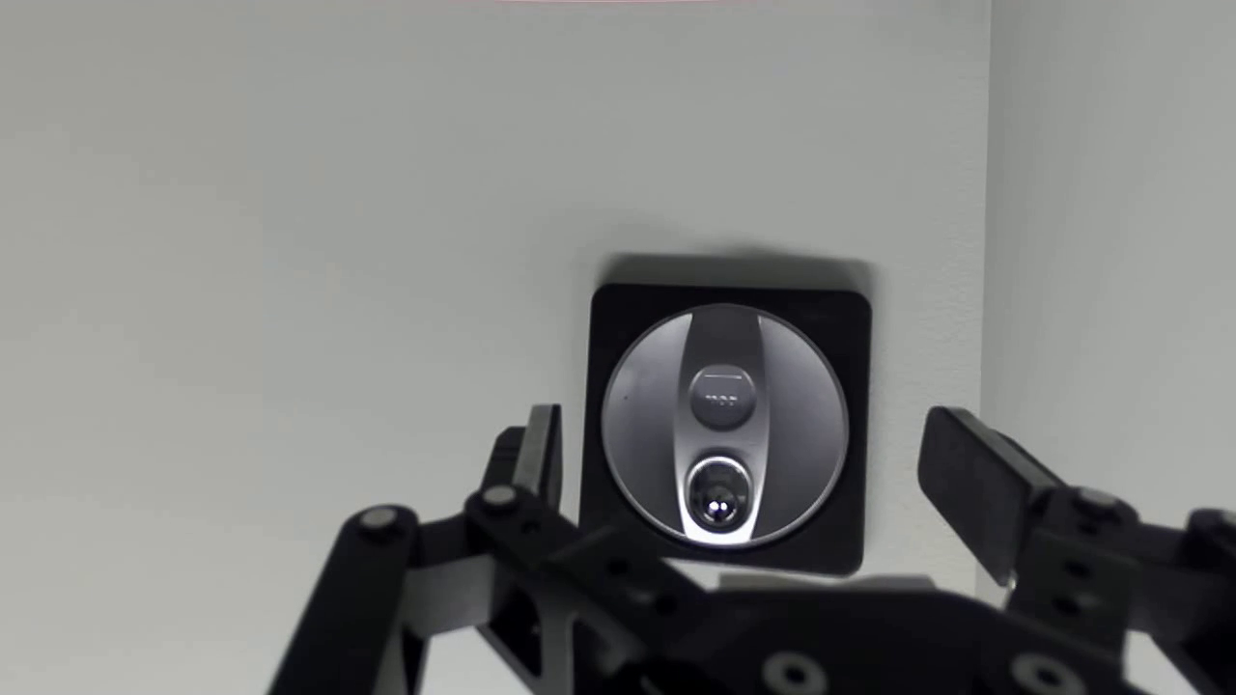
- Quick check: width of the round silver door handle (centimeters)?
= 7.9
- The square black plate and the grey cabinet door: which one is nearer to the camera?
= square black plate
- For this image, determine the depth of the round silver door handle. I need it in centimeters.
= 20.4
